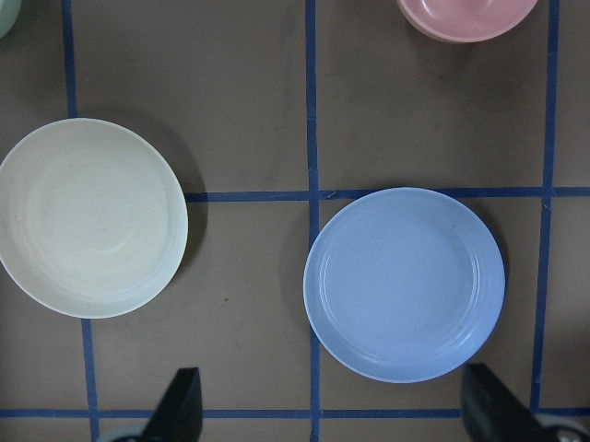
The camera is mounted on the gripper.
How far is the pink plate seen at 447,20 displaced vertically from the end effector's aim, in the end effector frame? In m, please.
The pink plate seen at 447,20 is 0.229 meters up.

Can you tell me the distance from the gripper's fingers to the blue plate seen at 404,275? In m, please.
The fingertips are 0.306 meters from the blue plate seen at 404,275.

Test item: indicate whether the pink plate seen at 447,20 is located left or right of the gripper.
right

Approach-axis distance from fingertips to the pink plate seen at 447,20, please. In m, please.
Close to 0.274 meters.

